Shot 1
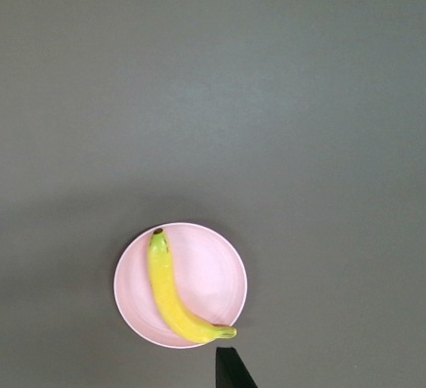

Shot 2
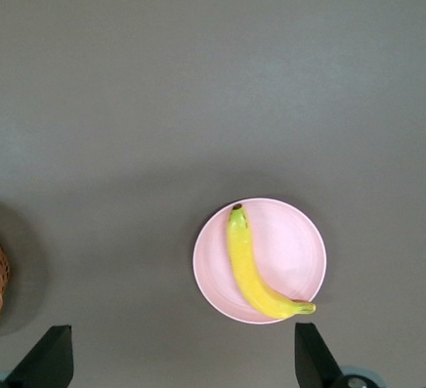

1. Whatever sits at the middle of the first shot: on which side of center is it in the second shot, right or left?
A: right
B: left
A
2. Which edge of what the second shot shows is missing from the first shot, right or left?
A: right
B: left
B
